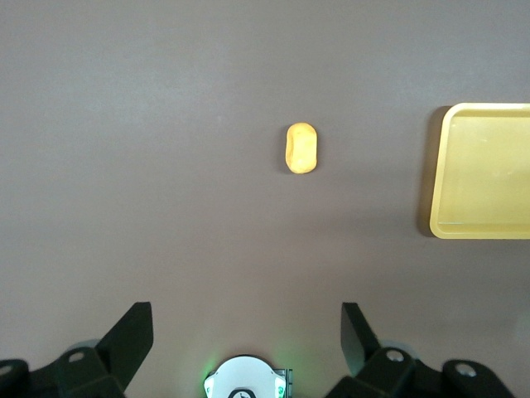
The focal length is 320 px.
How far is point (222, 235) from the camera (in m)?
0.658
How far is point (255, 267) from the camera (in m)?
0.673
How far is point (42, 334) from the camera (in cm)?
71.3
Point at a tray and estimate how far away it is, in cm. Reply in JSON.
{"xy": [483, 225], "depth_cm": 65.0}
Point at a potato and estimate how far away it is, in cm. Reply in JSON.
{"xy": [301, 148], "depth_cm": 56.8}
